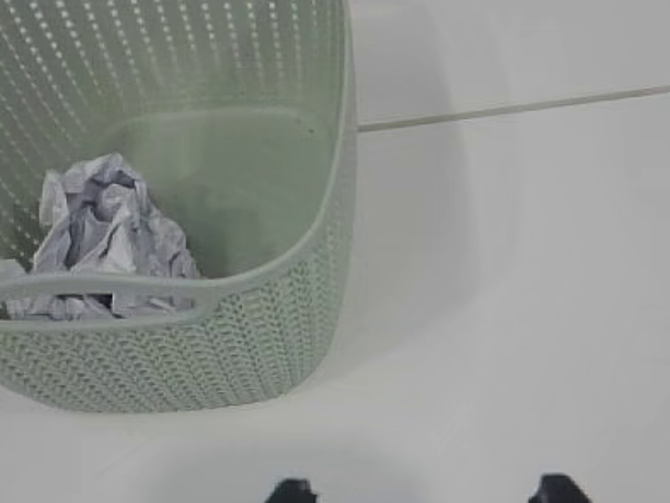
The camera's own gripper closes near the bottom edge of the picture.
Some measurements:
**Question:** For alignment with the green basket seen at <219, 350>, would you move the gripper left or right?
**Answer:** left

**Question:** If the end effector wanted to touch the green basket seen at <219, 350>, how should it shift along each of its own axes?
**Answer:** left by 6.3 centimetres, down by 4.8 centimetres, forward by 14.9 centimetres

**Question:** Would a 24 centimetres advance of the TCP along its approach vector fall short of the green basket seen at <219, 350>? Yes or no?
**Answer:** no

